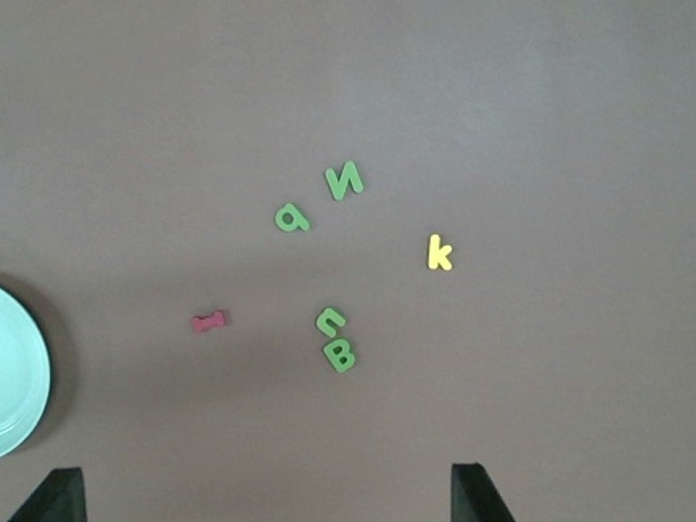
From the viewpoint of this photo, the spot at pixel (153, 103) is 59.1 cm away.
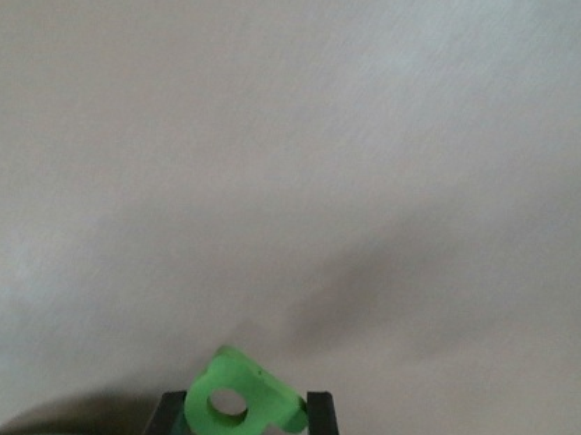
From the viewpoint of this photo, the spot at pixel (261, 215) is 20.5 cm away.
